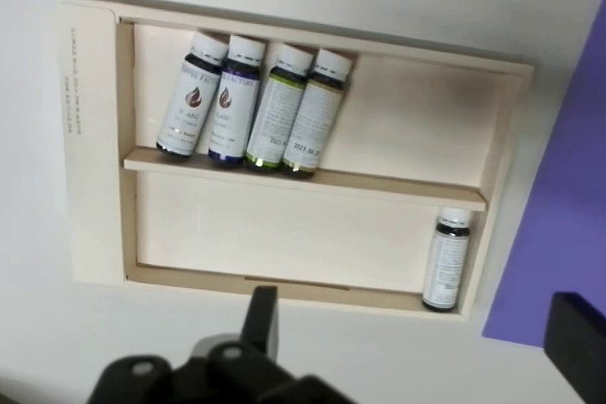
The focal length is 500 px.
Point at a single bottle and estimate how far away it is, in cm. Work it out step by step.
Position in the image: (447, 265)
Edge pixels: (437, 310), (455, 209)
Size in the image = sqrt((455 - 437)**2 + (310 - 209)**2) = 103 px
Actual size ~ 7.7 cm
Distance from the camera = focal length * actual size / size in the image = 500 * 7.7 / 103 = 37.4 cm
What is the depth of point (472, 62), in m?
0.321
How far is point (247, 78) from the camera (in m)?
0.313
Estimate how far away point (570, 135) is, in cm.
35.0
